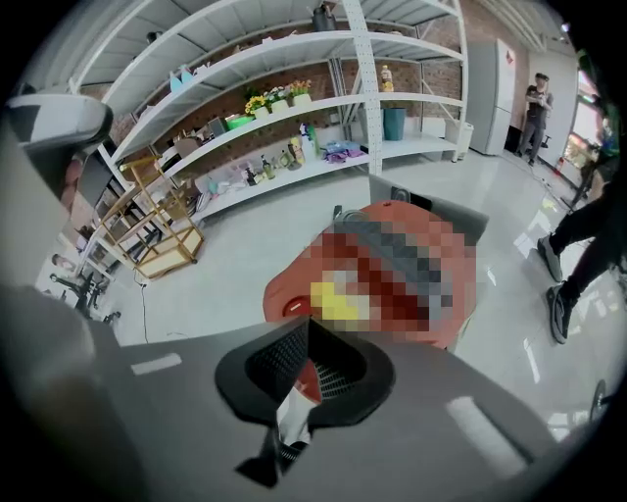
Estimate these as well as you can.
the small round red button at (293, 306) camera distance ... 5.7 in.
camera range to pixel (206, 142) ... 27.8 in.
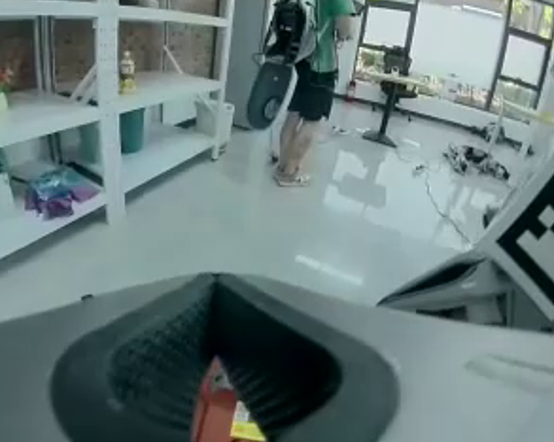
pixel (254, 67) camera distance ... 89.2 in.
camera range to pixel (261, 106) ... 60.7 in.
